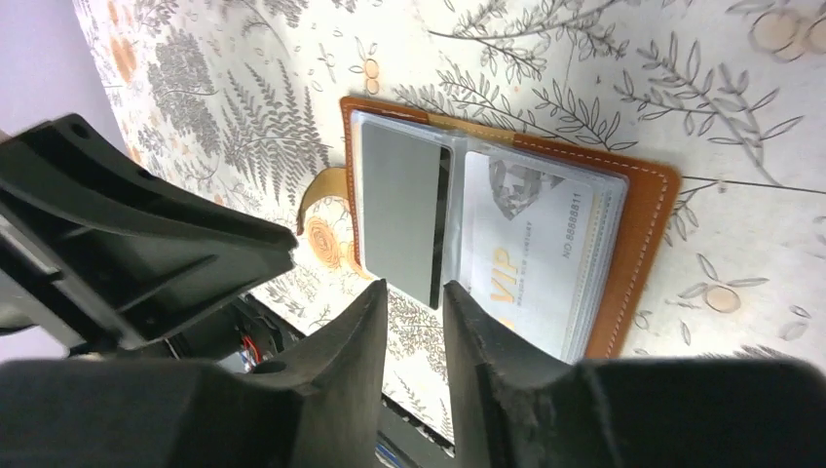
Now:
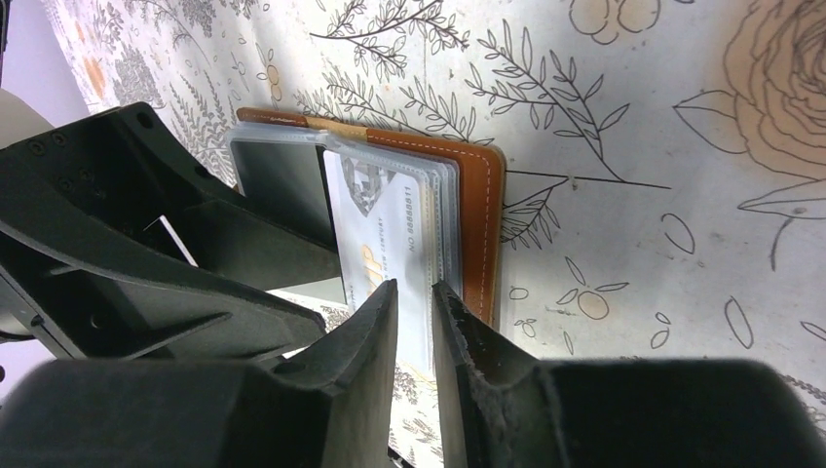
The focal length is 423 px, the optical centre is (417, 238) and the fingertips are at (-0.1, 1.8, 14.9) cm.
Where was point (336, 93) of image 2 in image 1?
[451, 90]
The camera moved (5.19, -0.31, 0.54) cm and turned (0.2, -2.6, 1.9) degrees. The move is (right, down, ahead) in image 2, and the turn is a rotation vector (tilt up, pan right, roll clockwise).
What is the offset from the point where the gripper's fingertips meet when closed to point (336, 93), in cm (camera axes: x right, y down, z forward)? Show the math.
In image 1: (451, 90)
Lens distortion: small
With the camera's turn undone = (451, 90) rotated by (-0.2, 2.6, -1.9) degrees = (465, 90)
Parallax in x = 465 - 336 = 129 px
Pixels from centre = 465 - 417 = 48 px
Depth = (focal length * move right - pixels from centre * move ahead) / parallax = (423 * 5.19 - 48 * 0.54) / 129 = (2195.37 - 25.92) / 129 = 2169.45 / 129 = 16.8 cm
Right of the camera = (x - centre x) * depth / focal length = (336 - 417) * 16.8 / 423 = -3.2 cm
Down from the camera = (y - centre y) * depth / focal length = (93 - 238) * 16.8 / 423 = -5.8 cm
Offset = (right, down, depth) - fingertips = (-3.2, -5.8, 16.8) - (-0.1, 1.8, 14.9) = (-3.1, -7.6, 1.9) cm
Between the fingers? no
